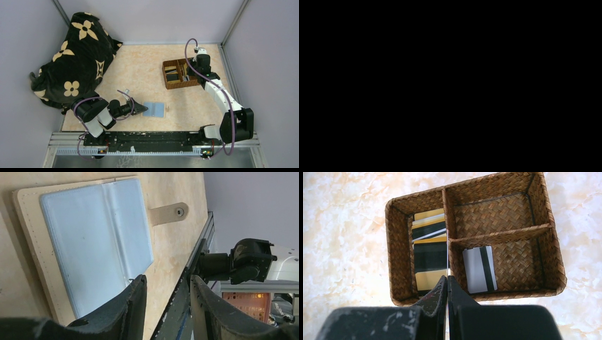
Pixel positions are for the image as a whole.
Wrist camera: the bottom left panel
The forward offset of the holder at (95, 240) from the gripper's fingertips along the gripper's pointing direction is 3.2 centimeters.
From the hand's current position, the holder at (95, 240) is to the left.
